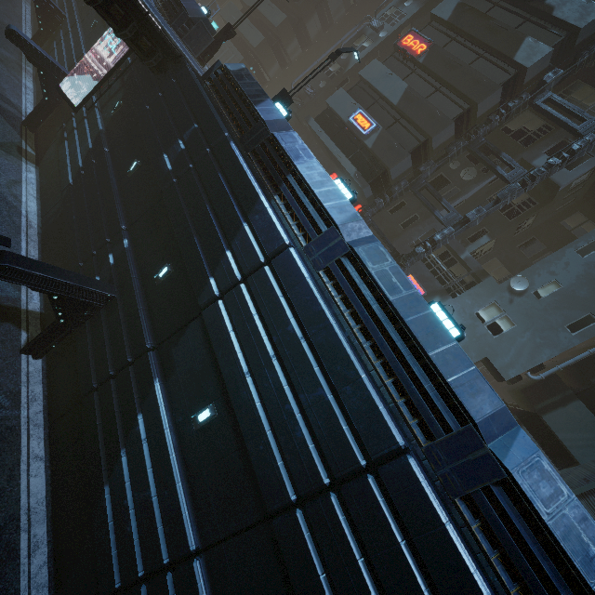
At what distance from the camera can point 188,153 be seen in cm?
1252

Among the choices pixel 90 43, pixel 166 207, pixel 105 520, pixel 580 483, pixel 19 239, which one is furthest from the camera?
pixel 90 43

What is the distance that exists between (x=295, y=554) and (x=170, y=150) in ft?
47.9

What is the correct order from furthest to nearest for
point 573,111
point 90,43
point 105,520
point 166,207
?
point 90,43 > point 573,111 > point 166,207 > point 105,520

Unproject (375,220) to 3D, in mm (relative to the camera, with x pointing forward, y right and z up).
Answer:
(21750, 5675, 5607)

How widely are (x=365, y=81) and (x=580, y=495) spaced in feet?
88.8

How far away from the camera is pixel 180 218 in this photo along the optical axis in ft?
37.0

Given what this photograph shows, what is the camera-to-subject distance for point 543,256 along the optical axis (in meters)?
20.6

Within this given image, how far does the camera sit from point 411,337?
717cm

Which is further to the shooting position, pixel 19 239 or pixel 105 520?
pixel 19 239

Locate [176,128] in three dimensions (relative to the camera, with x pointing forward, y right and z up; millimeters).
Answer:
(13281, -5416, 7533)

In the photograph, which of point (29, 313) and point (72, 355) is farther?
point (29, 313)

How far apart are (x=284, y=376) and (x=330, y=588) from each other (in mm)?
4381

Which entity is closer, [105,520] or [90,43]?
[105,520]

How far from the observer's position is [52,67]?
734 inches

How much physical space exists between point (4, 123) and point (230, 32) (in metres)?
15.6

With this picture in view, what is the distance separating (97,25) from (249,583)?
33.6 m

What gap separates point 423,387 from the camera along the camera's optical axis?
6836 mm

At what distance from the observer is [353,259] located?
8.41 metres

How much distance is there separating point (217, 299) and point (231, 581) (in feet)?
23.7

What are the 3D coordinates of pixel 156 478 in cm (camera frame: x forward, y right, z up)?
(853, -404, -519)

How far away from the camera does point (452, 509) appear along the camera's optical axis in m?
5.86

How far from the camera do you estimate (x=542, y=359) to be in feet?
50.9
